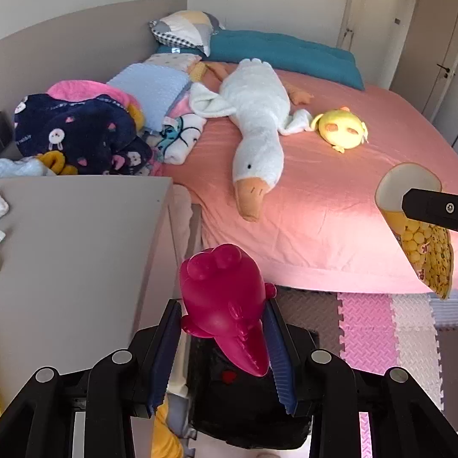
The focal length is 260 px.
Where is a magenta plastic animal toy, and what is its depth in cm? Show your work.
Pixel: (225, 294)
Edge pixels: (184, 304), (262, 312)
Size in pixels = √((262 − 184)² + (312 − 304)²) = 78 px
True size ≈ 3.2 cm
Depth = focal length × true size ÷ size in pixels = 260 × 3.2 ÷ 78 = 10.7 cm
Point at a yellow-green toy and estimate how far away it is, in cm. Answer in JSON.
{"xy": [339, 127], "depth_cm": 82.0}
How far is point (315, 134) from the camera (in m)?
0.91
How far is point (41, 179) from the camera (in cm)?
29.0
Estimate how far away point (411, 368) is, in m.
0.84
